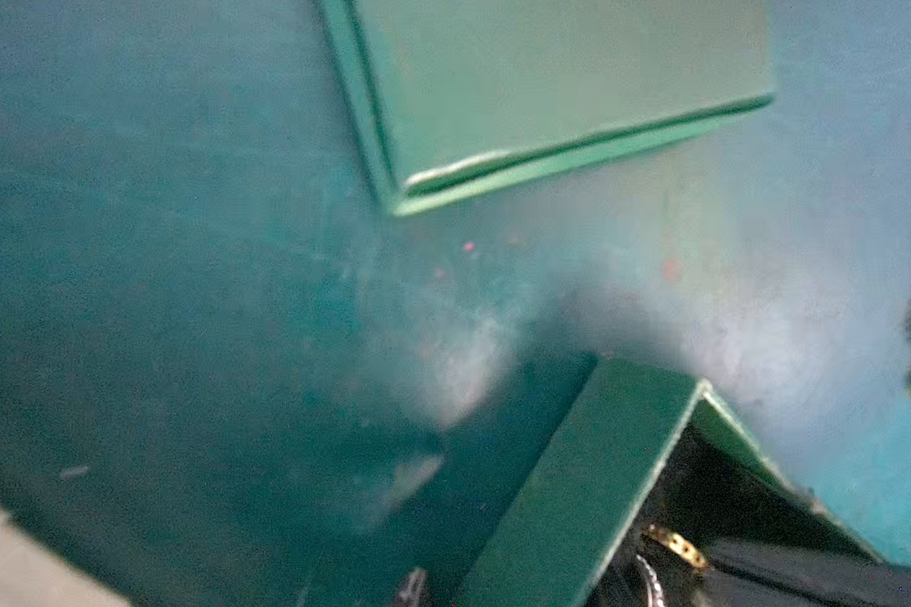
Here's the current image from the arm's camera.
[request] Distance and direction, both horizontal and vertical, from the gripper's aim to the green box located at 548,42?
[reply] right: 6 millimeters and up: 94 millimeters
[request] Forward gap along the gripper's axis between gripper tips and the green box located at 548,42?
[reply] 18 millimeters
